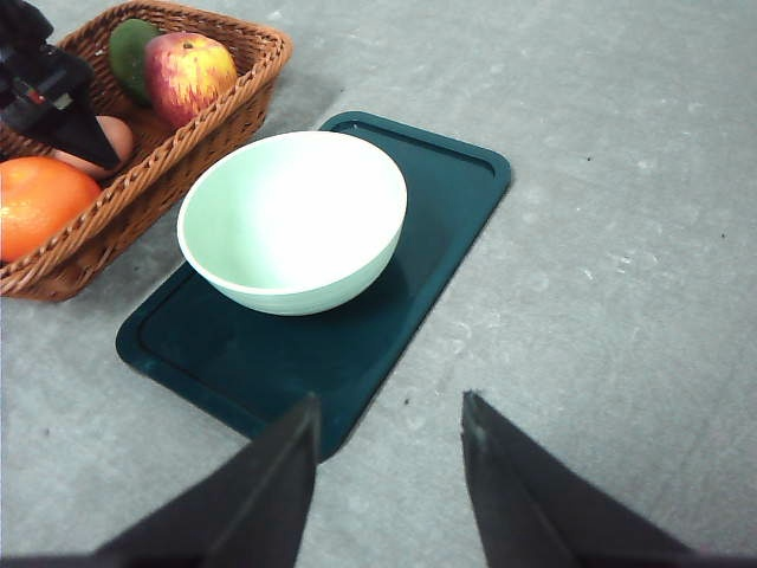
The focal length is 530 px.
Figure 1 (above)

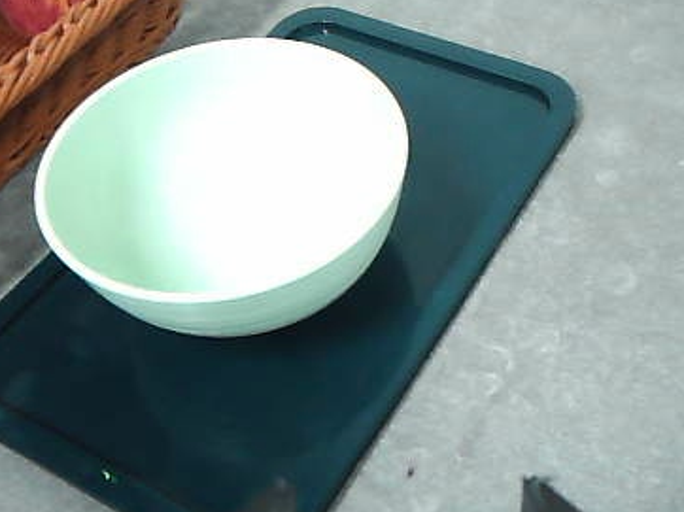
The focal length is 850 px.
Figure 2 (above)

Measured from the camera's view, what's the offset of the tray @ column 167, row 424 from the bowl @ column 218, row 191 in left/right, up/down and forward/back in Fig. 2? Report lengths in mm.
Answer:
8 mm left; 92 mm down; 48 mm back
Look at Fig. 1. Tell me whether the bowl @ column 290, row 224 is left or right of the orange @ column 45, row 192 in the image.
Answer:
Right
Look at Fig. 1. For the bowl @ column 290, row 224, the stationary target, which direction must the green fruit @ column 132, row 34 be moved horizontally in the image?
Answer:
Right
